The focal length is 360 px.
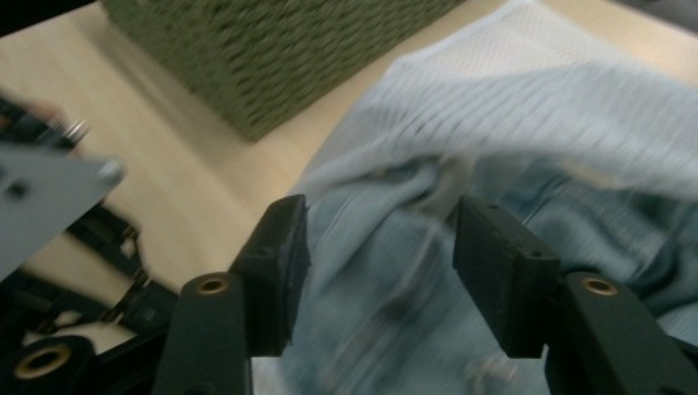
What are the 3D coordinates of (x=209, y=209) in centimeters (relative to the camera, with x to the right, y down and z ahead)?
(-9.9, 0.8, 25.8)

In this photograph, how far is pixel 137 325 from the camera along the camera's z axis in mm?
181

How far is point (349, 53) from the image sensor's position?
1.007 ft

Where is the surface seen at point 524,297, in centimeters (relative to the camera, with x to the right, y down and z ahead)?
(3.5, 2.0, 7.1)

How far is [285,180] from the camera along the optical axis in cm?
26.9

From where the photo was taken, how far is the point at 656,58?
1.081 ft

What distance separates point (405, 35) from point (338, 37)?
0.312 ft

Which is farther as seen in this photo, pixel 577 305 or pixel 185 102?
pixel 185 102

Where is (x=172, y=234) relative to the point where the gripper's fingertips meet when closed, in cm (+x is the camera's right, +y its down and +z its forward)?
(-13.1, 1.7, 13.6)

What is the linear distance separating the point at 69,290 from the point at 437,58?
324mm

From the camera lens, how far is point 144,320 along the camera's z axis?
0.183m

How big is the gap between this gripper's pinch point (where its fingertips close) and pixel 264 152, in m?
0.193

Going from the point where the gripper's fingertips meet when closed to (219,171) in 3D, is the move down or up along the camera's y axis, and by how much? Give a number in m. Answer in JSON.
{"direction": "up", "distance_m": 0.029}

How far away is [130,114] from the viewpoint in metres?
0.308

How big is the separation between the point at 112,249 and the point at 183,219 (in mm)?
70

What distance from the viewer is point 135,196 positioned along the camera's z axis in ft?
0.867

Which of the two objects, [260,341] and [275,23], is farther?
[275,23]

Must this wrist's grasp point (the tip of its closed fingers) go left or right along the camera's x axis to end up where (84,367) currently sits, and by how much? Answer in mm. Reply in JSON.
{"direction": "left", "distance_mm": 48}

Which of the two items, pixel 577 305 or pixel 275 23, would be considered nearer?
pixel 577 305

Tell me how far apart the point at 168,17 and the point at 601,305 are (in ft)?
0.962

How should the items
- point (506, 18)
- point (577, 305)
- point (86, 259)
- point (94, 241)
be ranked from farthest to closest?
point (506, 18) → point (86, 259) → point (94, 241) → point (577, 305)

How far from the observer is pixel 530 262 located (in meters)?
0.069

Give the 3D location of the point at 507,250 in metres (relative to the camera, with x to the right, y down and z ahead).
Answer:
(0.033, 0.011, 0.074)

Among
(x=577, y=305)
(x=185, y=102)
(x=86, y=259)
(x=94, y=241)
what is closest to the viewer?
(x=577, y=305)

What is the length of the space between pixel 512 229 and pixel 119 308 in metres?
0.186

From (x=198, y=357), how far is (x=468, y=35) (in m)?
0.381

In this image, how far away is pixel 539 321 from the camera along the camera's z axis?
0.072 m
